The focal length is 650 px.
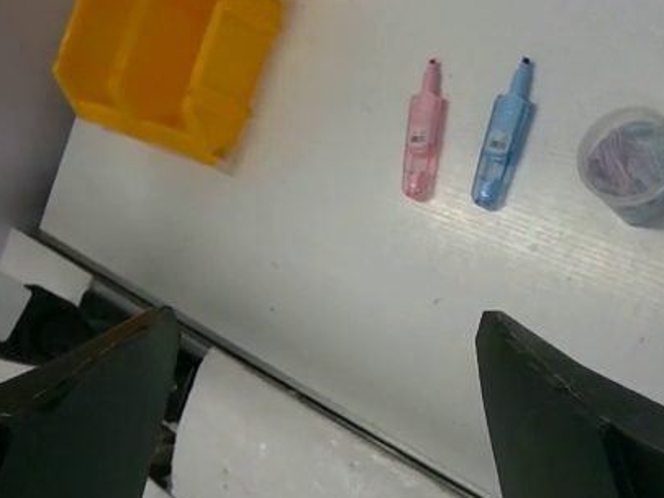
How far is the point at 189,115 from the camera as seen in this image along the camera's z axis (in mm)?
575

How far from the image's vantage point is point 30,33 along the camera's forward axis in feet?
2.560

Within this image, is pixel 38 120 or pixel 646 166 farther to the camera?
pixel 38 120

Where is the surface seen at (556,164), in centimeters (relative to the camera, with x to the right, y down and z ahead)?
(15.8, -5.9, 44.7)

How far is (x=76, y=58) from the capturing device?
2.347ft

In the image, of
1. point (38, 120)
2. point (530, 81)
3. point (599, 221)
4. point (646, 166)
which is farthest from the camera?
point (38, 120)

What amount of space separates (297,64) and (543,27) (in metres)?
0.234

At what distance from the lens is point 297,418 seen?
1.760ft

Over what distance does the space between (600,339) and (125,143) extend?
1.832 feet

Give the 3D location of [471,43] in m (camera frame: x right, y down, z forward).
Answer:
(0.110, -0.162, 0.500)

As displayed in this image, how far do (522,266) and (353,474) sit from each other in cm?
20.6

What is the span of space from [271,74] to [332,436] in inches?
13.44

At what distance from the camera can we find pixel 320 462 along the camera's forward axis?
0.517 meters

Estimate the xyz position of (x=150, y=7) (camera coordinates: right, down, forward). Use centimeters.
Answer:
(-17.8, -23.7, 63.0)

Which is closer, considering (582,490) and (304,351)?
(582,490)

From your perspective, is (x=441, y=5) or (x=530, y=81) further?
(x=441, y=5)

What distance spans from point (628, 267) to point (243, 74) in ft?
1.259

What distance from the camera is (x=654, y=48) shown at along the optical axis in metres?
0.419

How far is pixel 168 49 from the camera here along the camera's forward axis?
0.659 metres

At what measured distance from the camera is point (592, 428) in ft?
0.263

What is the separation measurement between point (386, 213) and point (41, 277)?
0.475 metres

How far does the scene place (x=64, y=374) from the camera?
0.334ft

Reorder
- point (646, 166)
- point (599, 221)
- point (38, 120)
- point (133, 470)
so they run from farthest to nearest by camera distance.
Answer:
1. point (38, 120)
2. point (599, 221)
3. point (646, 166)
4. point (133, 470)
